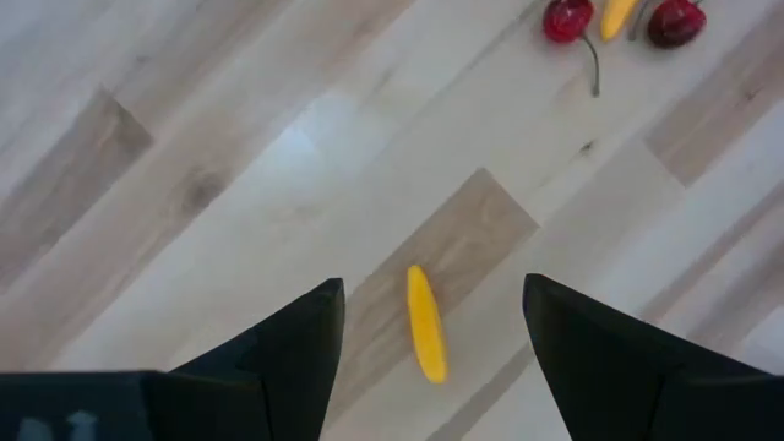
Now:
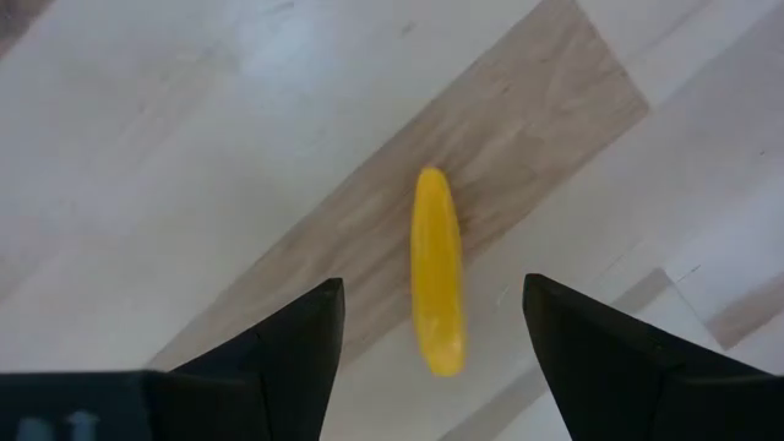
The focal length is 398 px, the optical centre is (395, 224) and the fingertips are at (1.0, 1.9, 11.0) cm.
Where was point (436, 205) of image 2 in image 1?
[421, 285]
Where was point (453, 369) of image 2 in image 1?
[442, 378]
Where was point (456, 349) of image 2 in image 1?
[442, 366]
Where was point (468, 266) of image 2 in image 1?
[444, 319]
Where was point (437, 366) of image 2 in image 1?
[432, 377]
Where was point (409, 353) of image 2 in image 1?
[413, 373]
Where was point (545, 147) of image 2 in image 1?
[483, 248]
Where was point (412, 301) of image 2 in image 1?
[413, 339]
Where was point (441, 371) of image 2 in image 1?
[435, 380]
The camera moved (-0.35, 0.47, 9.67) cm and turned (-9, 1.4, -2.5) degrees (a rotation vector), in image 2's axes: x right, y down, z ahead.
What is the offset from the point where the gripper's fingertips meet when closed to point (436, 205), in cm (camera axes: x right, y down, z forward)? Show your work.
In image 1: (421, 285)
Lens distortion: small, but the point shifts too little to triangulate reliably
Estimated depth ≈ 10.9 cm
Right of the camera = (x − centre x) × depth ÷ focal length = (436 − 395) × 10.9 ÷ 398 = 1.1 cm
Down from the camera = (y − centre y) × depth ÷ focal length = (205 − 224) × 10.9 ÷ 398 = -0.5 cm
From the fingertips = (right, down, depth) − fingertips = (1.1, -0.5, 10.9) − (1.0, 1.9, 11.0) = (0.1, -2.4, -0.1) cm
If I closed now, would that point be between the fingertips? no
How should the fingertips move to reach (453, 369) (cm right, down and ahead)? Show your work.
In image 1: (442, 378)
Lens distortion: small
Without the rotation = (442, 378) rotated by (9, -1.4, 2.5) degrees = (425, 311)
Disparity in y = 311 − 369 = -58 px
Pixels from centre = 311 − 224 = 87 px
Depth = (focal length × move down − pixels from centre × move ahead) ÷ disparity = (398 × 0.47 − 87 × 9.67) ÷ (-58) = (187.06 − 841.29) ÷ (-58) = -654.23 ÷ (-58) = 11.3 cm
Right of the camera = (x − centre x) × depth ÷ focal length = (453 − 395) × 11.3 ÷ 398 = 1.6 cm
Down from the camera = (y − centre y) × depth ÷ focal length = (369 − 224) × 11.3 ÷ 398 = 4.1 cm
From the fingertips = (right, down, depth) − fingertips = (1.6, 4.1, 11.3) − (1.0, 1.9, 11.0) = (0.6, 2.2, 0.3) cm
If I closed now, would that point be between the fingertips? no
